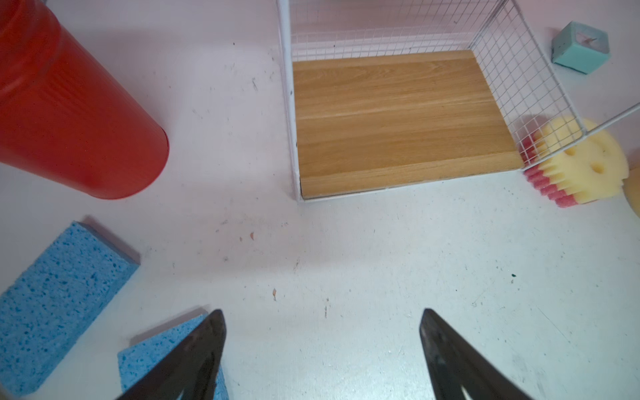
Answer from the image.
Report the distance the blue sponge at x=63, y=290 lies ahead of the fingertips along the gripper's heading. Tell me briefly.
About 3.6 inches, forward only.
How much do the fingers need to go left or right to get in line with the blue sponge at x=63, y=290? Tell me briefly.
9.5 inches left to line up with the blue sponge at x=63, y=290.
